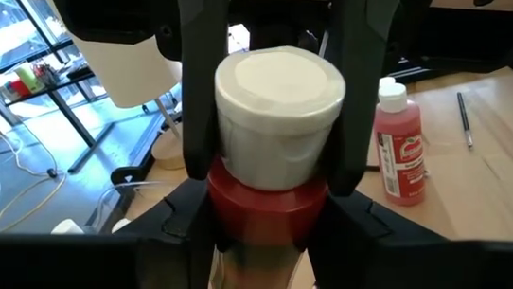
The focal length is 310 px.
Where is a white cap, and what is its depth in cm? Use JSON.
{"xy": [392, 93], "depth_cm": 32.6}
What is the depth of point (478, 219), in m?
0.35
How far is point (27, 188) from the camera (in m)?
2.73
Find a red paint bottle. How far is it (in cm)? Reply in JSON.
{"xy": [398, 138], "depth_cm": 33.7}
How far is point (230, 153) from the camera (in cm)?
6.7
